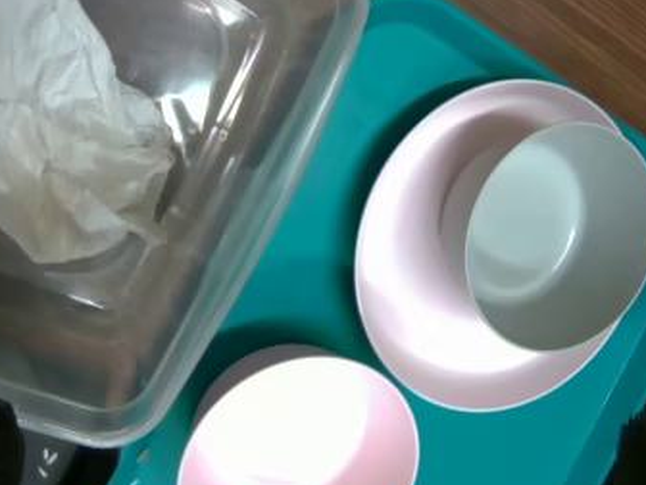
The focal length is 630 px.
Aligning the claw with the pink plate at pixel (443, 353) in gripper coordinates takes 0.069 meters right and 0.157 meters down.
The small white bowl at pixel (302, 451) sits 0.262 meters from the gripper's fingertips.
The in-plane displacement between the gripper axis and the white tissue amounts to 0.122 meters left and 0.006 meters up.
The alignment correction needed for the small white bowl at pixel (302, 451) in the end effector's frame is 0.011 meters left and 0.193 meters down.
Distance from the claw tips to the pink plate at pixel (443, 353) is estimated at 0.276 meters.
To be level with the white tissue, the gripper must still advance 0.165 meters.
